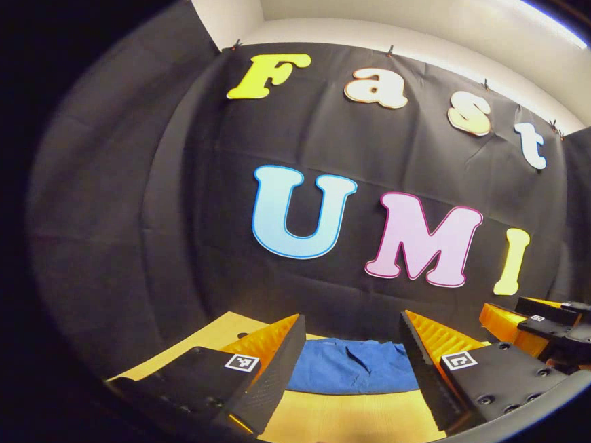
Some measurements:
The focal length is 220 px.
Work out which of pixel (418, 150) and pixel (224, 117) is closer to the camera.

Closer: pixel (418, 150)

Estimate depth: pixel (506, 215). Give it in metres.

Looks like 0.486 m.

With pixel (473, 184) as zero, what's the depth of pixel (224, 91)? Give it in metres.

0.218 m.

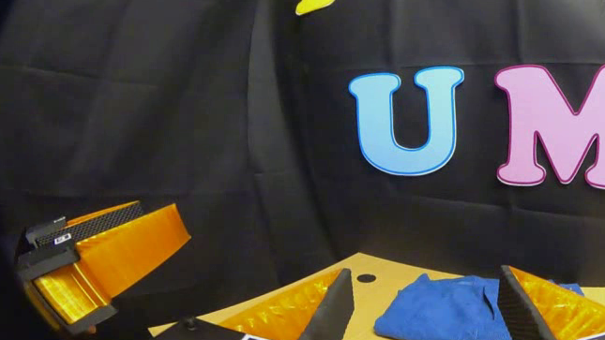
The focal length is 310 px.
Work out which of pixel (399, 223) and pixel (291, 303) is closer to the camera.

Closer: pixel (291, 303)

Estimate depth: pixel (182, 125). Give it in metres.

Looks like 1.007 m.

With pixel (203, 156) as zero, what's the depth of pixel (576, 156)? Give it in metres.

-0.593 m.

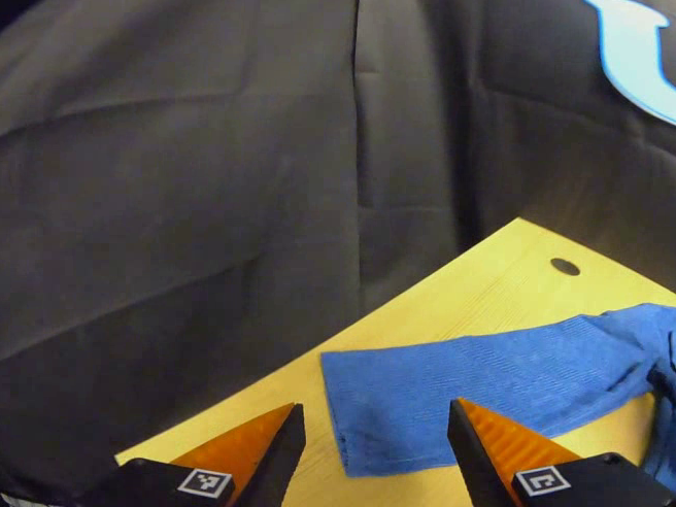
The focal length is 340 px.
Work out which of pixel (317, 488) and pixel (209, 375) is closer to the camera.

Closer: pixel (317, 488)

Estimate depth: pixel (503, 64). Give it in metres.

Looks like 0.441 m.

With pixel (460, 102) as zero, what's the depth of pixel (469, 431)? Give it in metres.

-0.445 m.

